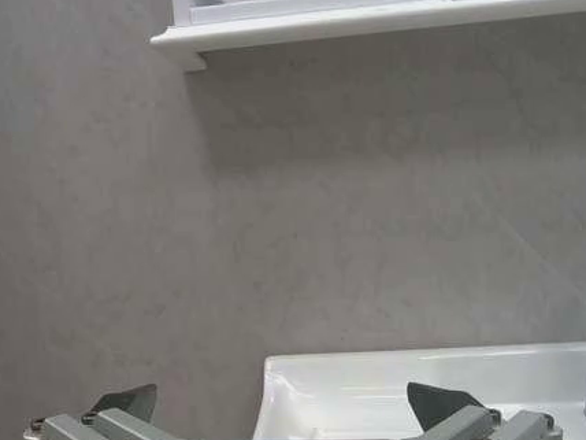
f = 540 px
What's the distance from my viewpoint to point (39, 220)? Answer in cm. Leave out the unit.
70.2
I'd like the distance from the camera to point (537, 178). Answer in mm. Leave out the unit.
665
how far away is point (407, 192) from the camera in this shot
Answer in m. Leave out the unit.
0.674
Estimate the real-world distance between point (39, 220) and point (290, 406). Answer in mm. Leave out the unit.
412
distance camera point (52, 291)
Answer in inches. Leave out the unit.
27.9
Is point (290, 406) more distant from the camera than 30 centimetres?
yes
